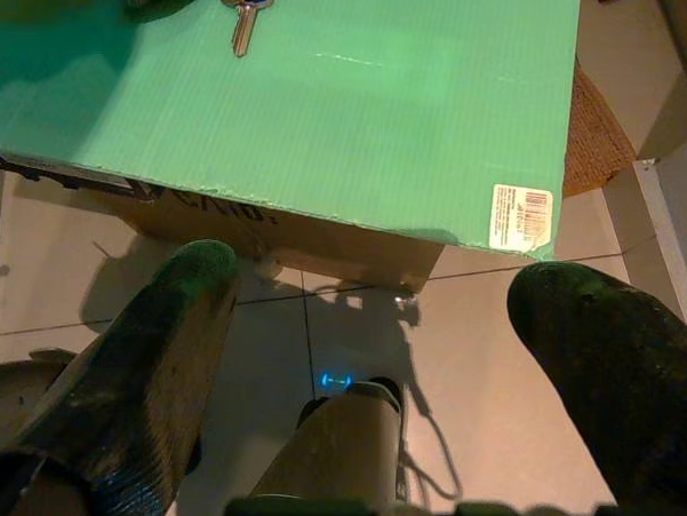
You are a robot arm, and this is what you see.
What depth does the camera see pixel (x=32, y=84) at? Use mm. No need to be exact.
227 mm.
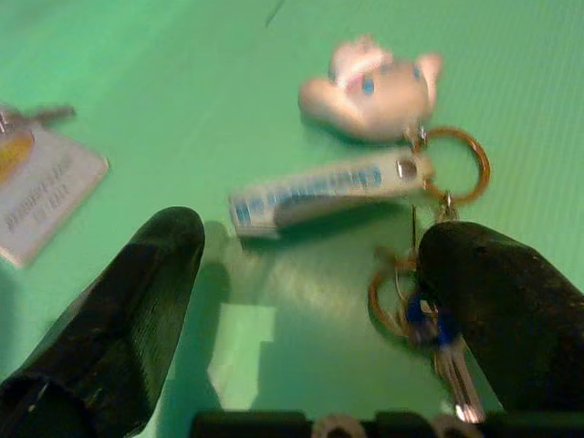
What depth does the camera see the pale pink plush charm at (x=370, y=86) at? Use mm. No need to be exact.
104 mm.
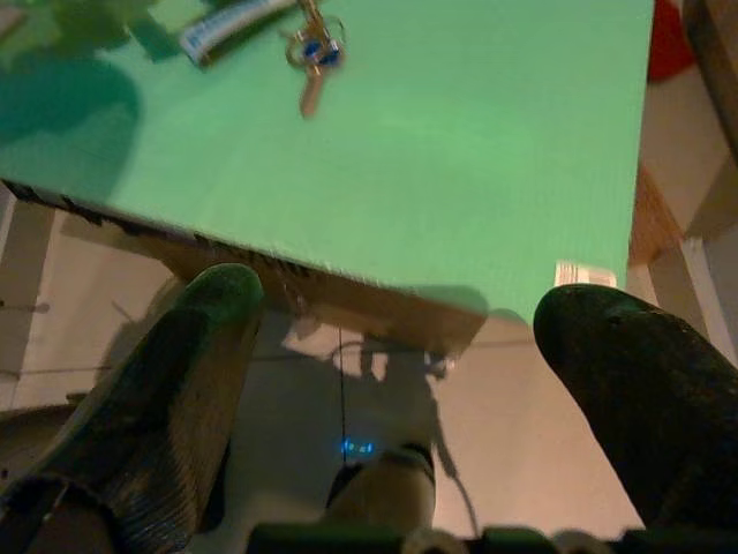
What depth does the camera see the keys at (x=310, y=52) at? Use mm. No need to be exact.
216 mm.
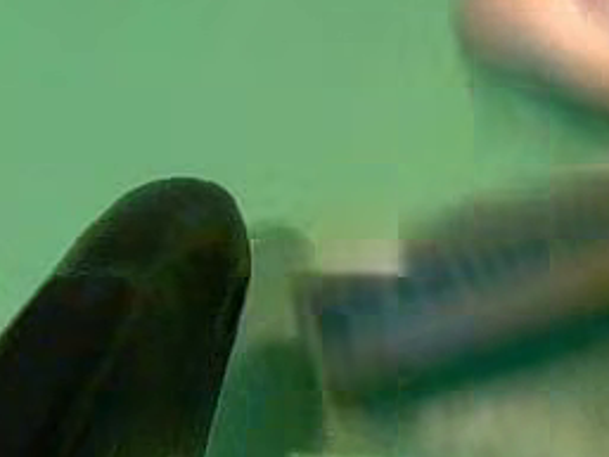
What depth does the camera see the bluish bar-shaped fob at (x=524, y=264) at? Use mm. No need to be exact.
103 mm.
